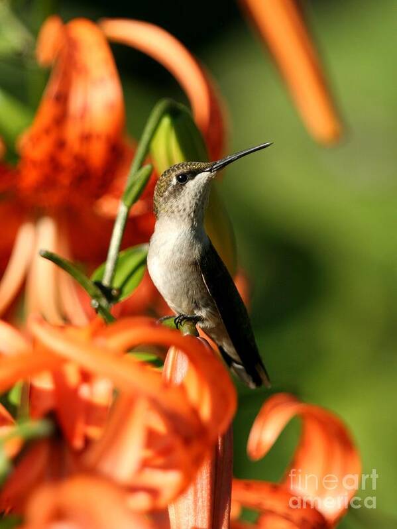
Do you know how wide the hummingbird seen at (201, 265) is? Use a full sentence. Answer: The real-world width of the hummingbird seen at (201, 265) is close to 0.9 inches.
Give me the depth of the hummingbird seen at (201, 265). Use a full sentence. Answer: Looking through the camera, the hummingbird seen at (201, 265) is about 18.1 inches away.
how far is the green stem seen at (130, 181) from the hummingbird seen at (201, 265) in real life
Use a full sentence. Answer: The distance from the hummingbird seen at (201, 265) to the green stem seen at (130, 181) is 3.1 inches.
